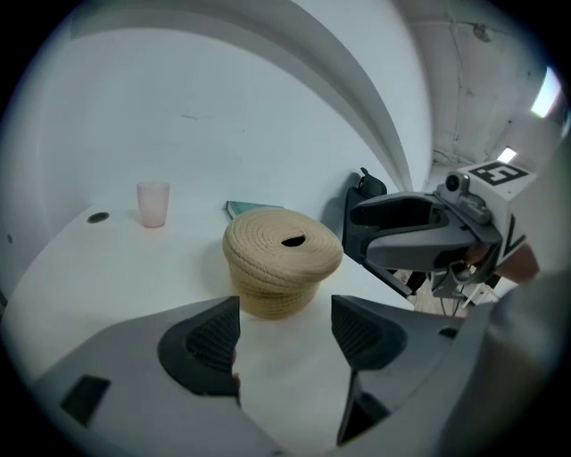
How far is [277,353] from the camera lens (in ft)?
0.421

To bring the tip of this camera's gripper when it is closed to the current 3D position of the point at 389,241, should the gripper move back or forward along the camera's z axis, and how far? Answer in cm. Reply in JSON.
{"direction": "back", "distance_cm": 2.5}

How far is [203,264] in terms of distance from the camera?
218 millimetres

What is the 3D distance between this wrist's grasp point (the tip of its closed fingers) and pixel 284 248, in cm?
7.3

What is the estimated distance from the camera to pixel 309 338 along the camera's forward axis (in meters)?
0.155

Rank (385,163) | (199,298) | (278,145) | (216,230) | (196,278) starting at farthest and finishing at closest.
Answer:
(385,163)
(278,145)
(216,230)
(196,278)
(199,298)

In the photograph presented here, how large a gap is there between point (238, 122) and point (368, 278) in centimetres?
62.5

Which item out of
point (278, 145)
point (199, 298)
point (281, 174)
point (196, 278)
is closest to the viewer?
point (199, 298)

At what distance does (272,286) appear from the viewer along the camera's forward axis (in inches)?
5.37

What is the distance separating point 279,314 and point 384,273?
521 mm

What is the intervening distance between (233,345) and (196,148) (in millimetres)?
483

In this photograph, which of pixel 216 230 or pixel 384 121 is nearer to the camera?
pixel 216 230

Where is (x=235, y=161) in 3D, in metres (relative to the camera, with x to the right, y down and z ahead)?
(-0.179, -0.232, 0.419)

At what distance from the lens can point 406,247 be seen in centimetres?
7.8

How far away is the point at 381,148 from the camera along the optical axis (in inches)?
35.45

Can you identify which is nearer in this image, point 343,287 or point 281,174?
point 343,287

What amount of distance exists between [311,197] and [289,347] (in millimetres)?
664

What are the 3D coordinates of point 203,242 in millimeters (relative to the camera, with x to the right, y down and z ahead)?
(-185, 32, 271)

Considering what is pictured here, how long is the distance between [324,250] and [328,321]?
11.9 centimetres

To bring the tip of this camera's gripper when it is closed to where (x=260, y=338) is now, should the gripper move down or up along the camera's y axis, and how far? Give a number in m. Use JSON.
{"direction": "down", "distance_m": 0.086}

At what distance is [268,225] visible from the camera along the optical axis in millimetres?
214

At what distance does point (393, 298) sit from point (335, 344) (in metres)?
0.239

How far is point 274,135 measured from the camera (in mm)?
446

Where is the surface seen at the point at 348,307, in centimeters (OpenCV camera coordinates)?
(3.6, 4.6, 6.8)

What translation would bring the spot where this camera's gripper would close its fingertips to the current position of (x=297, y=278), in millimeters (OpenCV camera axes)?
(4, 1, 31)

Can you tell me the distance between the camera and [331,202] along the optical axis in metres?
0.822

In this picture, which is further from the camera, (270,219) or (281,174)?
(281,174)
